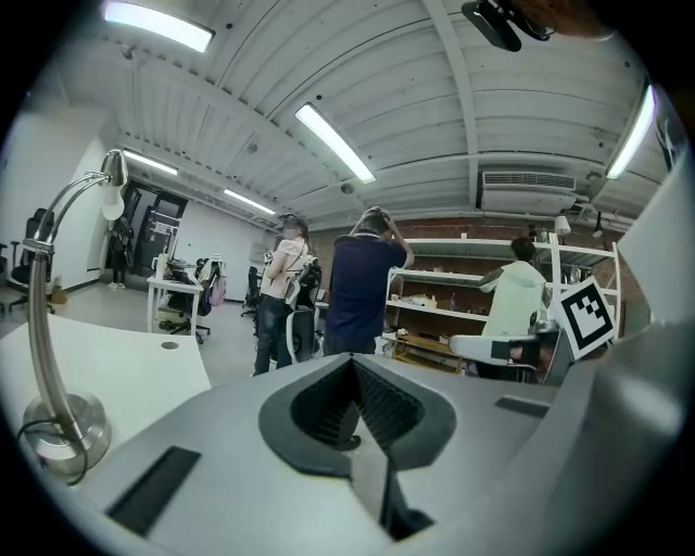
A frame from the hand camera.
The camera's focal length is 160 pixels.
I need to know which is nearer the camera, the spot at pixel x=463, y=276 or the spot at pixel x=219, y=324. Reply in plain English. The spot at pixel x=463, y=276 is nearer the lens.
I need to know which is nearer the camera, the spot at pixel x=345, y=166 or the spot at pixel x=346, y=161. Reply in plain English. The spot at pixel x=346, y=161 is nearer the lens.
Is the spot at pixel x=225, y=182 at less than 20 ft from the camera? Yes.
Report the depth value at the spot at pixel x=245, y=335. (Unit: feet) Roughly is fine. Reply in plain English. Looks like 8 ft.
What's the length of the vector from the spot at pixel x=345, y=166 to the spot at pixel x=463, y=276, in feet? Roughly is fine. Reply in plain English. Somewhere around 7 ft.
